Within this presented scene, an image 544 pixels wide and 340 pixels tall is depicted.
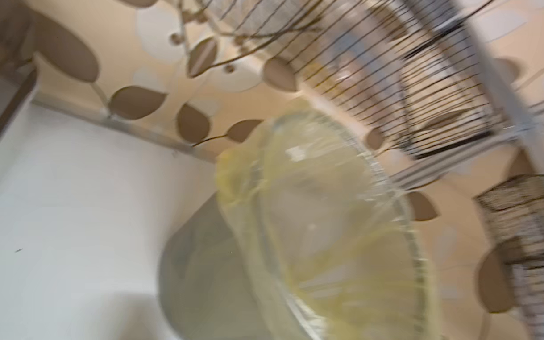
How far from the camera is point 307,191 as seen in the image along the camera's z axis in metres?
0.458

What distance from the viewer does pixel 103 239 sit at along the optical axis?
0.399 m

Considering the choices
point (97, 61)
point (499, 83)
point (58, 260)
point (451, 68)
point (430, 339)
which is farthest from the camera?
point (499, 83)

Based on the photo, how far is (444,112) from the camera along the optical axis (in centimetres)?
60.6

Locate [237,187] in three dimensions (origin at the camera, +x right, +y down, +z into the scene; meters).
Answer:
(-0.031, 0.015, 0.254)

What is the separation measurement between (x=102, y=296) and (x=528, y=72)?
75.3 centimetres

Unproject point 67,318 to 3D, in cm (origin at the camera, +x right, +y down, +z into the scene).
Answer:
(-25.4, 17.3, 32.9)

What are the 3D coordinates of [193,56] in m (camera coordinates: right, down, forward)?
(-0.116, -0.151, 0.440)

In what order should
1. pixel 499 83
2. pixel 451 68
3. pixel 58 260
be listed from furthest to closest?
pixel 499 83 > pixel 451 68 > pixel 58 260

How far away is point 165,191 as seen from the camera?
503mm

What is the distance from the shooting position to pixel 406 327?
0.322m

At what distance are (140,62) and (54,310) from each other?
1.093 feet

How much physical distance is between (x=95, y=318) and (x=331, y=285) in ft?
1.079

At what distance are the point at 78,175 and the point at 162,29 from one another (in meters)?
0.229

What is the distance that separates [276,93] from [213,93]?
0.105m

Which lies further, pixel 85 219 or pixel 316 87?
pixel 316 87

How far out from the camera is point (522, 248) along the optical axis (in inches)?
23.14

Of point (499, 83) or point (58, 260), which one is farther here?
point (499, 83)

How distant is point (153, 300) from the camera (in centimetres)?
40.9

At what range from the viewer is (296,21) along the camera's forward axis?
0.423 m

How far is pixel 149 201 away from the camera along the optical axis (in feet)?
1.555

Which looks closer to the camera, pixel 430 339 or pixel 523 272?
pixel 430 339

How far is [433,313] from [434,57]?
33.9 centimetres
